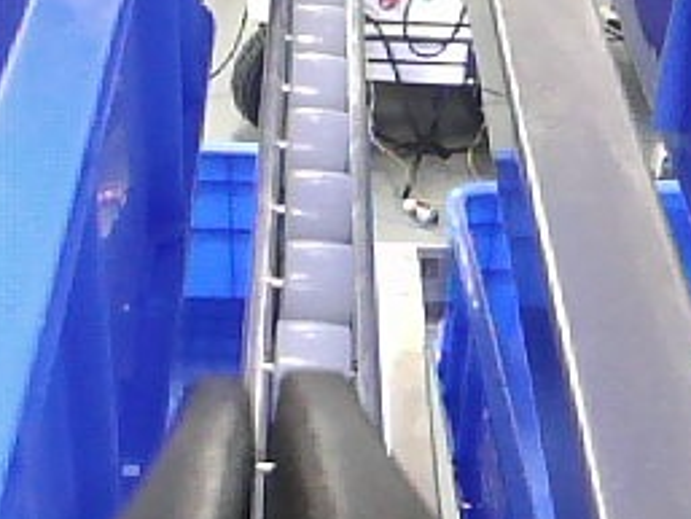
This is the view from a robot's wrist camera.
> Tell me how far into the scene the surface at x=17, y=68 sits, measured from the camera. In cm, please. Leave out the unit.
19.6
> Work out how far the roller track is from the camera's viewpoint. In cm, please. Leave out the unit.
49.9
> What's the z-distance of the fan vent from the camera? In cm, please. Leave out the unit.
no fan vent visible
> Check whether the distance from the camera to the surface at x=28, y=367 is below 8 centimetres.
no
